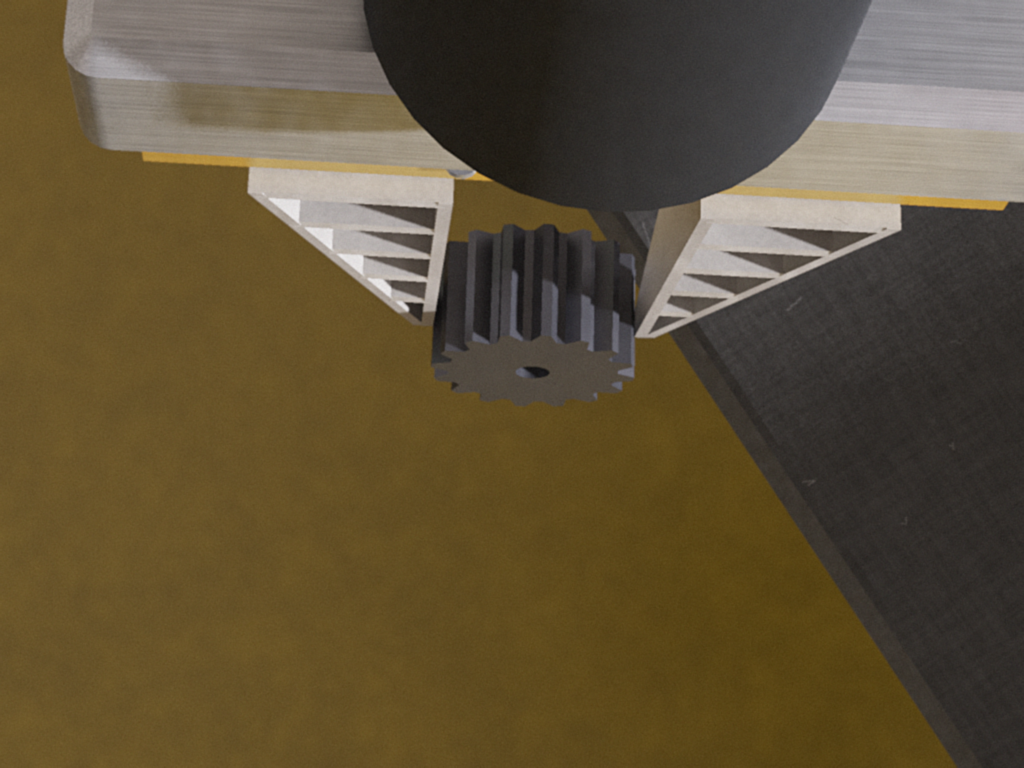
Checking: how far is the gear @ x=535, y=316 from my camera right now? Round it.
0.40 m

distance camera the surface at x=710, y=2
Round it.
0.25 m

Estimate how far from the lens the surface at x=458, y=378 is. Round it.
0.42 m

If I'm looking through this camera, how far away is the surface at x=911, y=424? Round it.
0.57 m

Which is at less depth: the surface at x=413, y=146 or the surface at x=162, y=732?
the surface at x=413, y=146

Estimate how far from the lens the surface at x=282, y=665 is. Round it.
1.48 m

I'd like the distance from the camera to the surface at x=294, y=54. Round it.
0.30 m

